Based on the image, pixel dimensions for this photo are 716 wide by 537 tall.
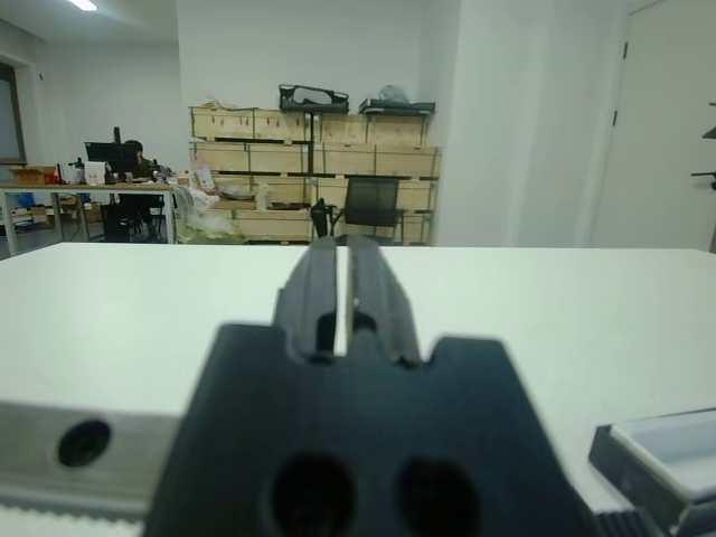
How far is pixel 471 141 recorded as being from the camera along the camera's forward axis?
2.712 m

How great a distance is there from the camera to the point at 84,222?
9.733ft

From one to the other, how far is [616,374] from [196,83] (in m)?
3.448

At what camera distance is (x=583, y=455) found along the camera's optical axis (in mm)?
171

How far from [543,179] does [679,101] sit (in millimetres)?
976

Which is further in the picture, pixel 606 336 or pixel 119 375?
pixel 606 336

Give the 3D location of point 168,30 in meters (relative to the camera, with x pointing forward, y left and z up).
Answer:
(3.318, 1.726, 2.438)

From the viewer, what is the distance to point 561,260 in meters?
0.633

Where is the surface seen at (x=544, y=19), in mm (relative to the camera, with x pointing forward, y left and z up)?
(2531, -1609, 1963)

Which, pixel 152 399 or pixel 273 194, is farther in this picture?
pixel 273 194

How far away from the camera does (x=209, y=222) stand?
242.5cm

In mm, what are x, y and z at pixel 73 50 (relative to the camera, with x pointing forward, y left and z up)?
(3399, 2803, 2325)

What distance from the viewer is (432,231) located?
2946mm

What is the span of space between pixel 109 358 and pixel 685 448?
0.356m

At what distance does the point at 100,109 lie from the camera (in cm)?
353.6

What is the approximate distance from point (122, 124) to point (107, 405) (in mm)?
4355

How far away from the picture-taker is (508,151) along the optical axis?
9.030 ft

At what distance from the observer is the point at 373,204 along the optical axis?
2.679 meters

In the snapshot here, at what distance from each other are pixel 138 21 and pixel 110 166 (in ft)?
5.838

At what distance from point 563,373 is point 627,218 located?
3.249 meters

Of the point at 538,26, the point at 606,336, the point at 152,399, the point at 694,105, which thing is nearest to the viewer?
the point at 152,399

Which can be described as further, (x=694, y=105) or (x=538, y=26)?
(x=538, y=26)

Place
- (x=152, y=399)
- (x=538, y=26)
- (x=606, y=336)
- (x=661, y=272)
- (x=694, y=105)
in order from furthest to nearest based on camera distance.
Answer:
(x=538, y=26) > (x=694, y=105) > (x=661, y=272) > (x=606, y=336) > (x=152, y=399)
